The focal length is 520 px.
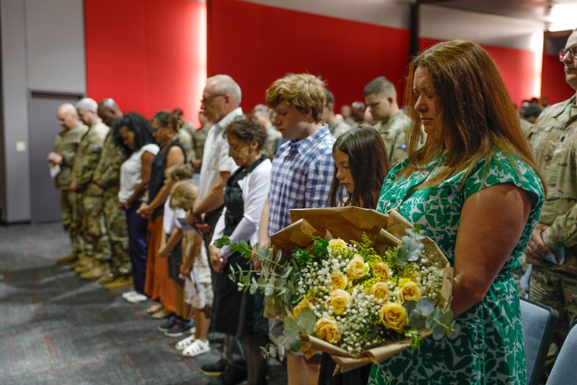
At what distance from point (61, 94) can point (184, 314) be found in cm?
576

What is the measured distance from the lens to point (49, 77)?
798 centimetres

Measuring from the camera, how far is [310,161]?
2211mm

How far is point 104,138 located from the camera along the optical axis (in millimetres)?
5125

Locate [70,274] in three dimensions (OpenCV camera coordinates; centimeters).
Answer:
(-221, 83, 529)

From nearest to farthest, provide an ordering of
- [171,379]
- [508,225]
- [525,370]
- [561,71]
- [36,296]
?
[508,225] < [525,370] < [171,379] < [561,71] < [36,296]

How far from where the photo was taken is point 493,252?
1.09m

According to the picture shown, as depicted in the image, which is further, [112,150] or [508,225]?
[112,150]

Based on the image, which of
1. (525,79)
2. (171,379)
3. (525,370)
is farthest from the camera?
(525,79)

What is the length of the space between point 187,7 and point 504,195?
28.5 ft

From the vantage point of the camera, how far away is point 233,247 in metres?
1.11

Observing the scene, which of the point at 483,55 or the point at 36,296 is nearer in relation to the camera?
the point at 483,55

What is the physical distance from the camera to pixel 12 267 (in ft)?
18.1

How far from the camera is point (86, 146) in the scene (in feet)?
17.0

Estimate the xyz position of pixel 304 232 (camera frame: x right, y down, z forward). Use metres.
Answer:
(0.04, 0.09, 1.17)

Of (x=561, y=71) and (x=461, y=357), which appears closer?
(x=461, y=357)

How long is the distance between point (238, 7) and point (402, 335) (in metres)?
8.09

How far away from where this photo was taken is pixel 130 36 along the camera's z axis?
331 inches

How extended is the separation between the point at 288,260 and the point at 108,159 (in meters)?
3.91

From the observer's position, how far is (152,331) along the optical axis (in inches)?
148

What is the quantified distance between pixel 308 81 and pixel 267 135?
523mm

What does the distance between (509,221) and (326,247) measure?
386 mm

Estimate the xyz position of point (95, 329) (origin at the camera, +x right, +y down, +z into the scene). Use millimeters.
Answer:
(-1404, 995, 3795)
